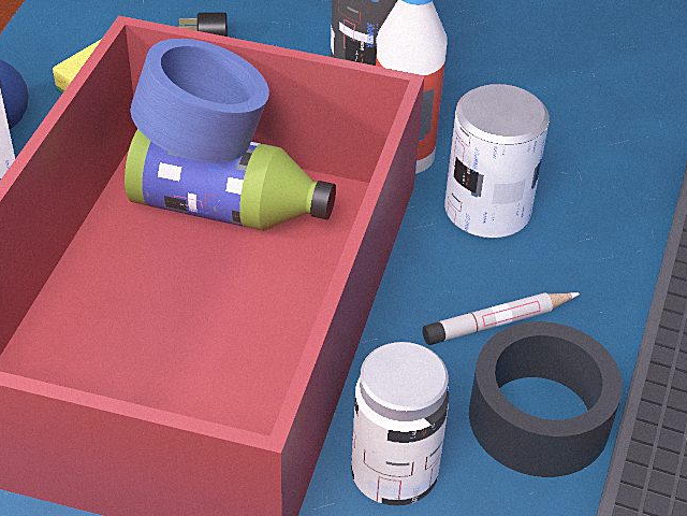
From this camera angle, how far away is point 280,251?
99.8 centimetres

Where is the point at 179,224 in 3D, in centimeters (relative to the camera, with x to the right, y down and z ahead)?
(-13.5, -2.8, 101.6)

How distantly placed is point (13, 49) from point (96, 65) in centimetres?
24.6

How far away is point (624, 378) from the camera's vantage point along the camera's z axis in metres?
0.92

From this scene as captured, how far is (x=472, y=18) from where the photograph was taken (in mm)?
1242

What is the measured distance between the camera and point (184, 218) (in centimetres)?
102.1

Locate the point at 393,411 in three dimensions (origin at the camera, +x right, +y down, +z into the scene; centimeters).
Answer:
(3.1, 9.5, 75.8)

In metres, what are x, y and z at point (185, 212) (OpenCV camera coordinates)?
(-0.129, -0.037, 1.000)

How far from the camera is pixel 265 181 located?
965 millimetres

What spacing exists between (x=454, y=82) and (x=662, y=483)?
0.48 meters

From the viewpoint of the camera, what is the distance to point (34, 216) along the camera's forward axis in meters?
0.92

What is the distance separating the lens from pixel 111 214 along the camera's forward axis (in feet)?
3.35

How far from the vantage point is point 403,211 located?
1023 millimetres

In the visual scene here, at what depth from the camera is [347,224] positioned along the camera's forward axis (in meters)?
1.02
